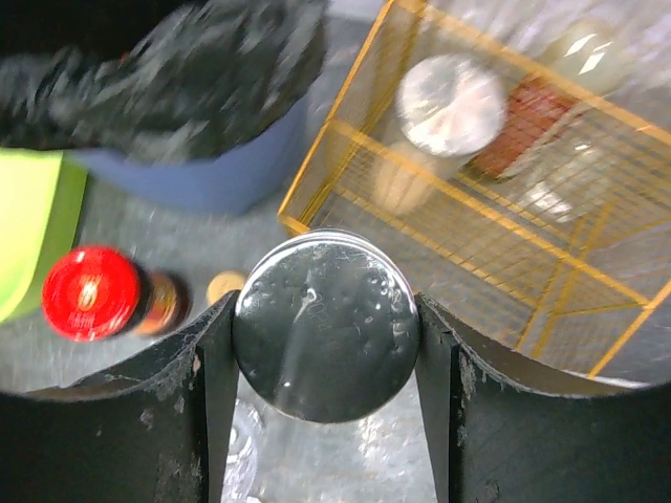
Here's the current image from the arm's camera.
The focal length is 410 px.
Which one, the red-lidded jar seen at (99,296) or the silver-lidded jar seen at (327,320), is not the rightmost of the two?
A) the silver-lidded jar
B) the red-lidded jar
B) the red-lidded jar
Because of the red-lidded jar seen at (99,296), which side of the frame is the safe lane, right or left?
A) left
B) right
B) right
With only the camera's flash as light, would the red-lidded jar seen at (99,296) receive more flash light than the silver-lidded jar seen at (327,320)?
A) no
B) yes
A) no
